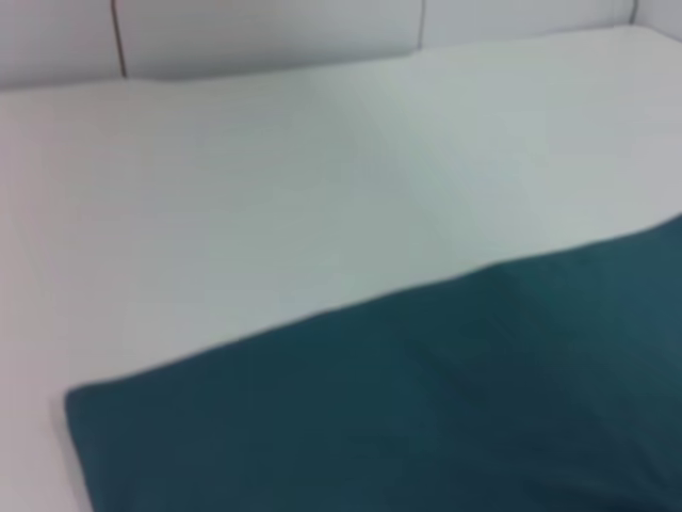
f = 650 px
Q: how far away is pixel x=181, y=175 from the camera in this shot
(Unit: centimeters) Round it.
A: About 62 centimeters
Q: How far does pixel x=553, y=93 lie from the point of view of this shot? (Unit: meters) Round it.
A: About 0.80 meters
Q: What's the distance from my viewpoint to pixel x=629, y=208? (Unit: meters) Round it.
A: About 0.60 meters
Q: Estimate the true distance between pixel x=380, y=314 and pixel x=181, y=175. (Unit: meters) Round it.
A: About 0.26 meters
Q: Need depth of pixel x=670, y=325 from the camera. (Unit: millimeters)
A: About 472 millimeters
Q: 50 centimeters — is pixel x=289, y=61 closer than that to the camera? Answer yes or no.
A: No
